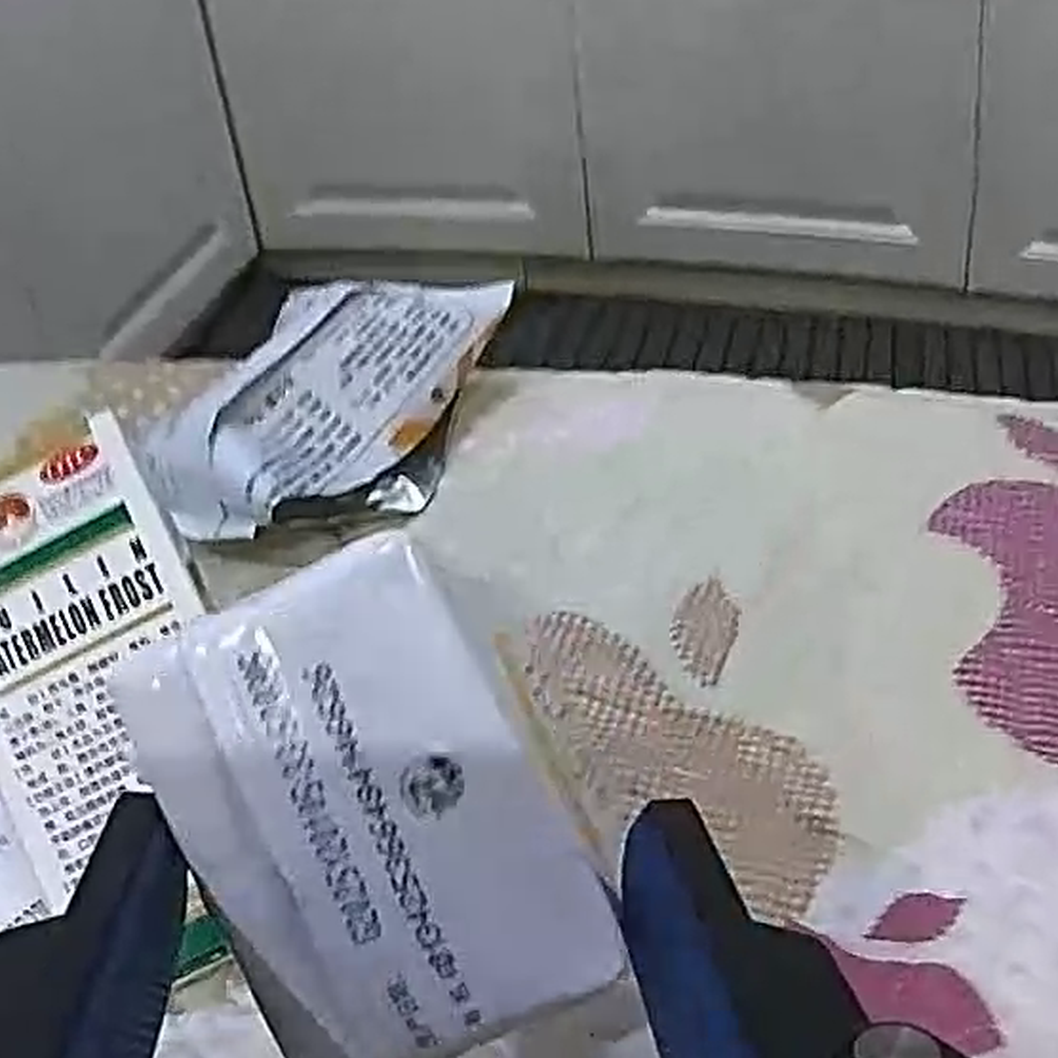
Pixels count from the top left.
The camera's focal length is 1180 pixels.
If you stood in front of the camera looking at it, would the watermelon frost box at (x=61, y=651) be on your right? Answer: yes
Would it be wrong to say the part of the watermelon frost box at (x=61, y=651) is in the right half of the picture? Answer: yes
